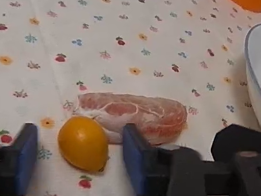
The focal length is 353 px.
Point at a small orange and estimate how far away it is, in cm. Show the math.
Pixel: (84, 143)
Edge pixels: (57, 135), (107, 151)
Span in pixels = sqrt((107 - 57)^2 + (151 - 135)^2) = 52 px
Physical span ≈ 2.6 cm
Distance from the camera = focal length * physical span / span in pixels = 353 * 2.6 / 52 = 17.7 cm
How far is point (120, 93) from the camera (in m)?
0.223
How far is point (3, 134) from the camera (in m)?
0.174
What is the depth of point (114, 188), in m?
0.168
